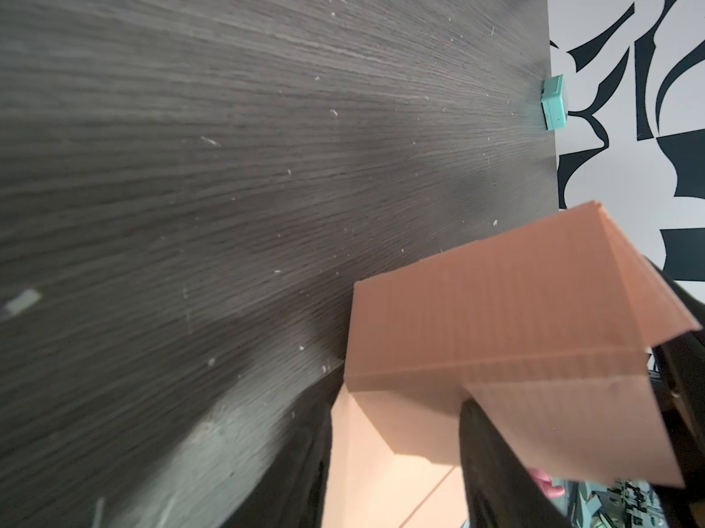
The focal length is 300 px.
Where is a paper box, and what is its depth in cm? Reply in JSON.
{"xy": [525, 321], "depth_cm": 8.9}
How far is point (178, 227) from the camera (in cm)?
9.4
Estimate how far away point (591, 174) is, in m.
0.619
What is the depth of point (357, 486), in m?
0.150
